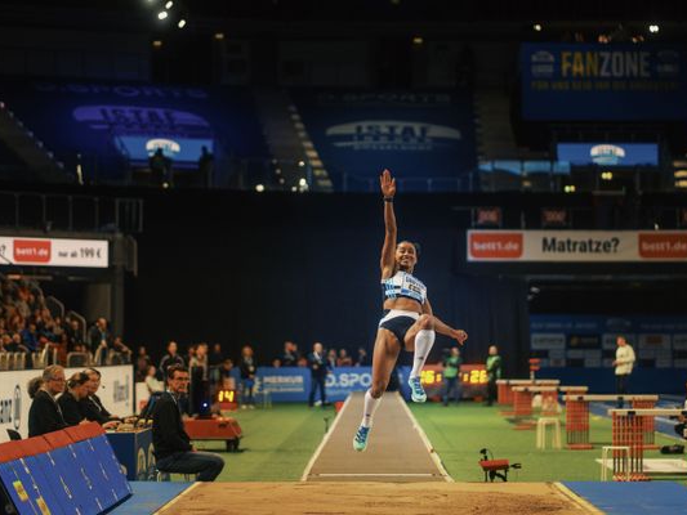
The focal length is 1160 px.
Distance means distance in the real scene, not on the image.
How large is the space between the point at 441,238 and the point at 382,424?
51.6 feet

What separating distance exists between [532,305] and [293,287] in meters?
8.68

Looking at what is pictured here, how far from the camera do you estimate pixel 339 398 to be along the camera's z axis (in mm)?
34281

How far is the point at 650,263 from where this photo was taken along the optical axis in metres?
32.9

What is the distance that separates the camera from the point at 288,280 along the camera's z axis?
119 feet

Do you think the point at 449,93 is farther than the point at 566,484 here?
Yes

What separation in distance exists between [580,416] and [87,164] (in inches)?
680

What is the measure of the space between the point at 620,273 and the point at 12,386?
61.7ft

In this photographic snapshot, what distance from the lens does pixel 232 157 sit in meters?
35.0

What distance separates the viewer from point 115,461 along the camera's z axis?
12.0 metres

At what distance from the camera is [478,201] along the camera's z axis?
1352 inches

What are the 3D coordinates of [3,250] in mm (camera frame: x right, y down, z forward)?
(-8482, -177, 28905)

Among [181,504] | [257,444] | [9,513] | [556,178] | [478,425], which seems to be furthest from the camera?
[556,178]

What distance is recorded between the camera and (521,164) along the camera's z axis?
114ft

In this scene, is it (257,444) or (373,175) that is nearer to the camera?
(257,444)

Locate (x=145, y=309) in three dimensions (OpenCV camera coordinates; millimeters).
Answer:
(-6022, 1584, 35196)

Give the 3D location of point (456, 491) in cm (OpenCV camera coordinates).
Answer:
(114, 234, 1163)

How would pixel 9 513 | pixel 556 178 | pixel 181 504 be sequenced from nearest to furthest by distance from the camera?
pixel 9 513 < pixel 181 504 < pixel 556 178

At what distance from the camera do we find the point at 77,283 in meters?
34.9

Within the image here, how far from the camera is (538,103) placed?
4031 centimetres

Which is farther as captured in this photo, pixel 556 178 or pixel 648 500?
pixel 556 178

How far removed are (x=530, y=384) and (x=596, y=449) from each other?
22.5ft

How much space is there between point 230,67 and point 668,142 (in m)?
16.6
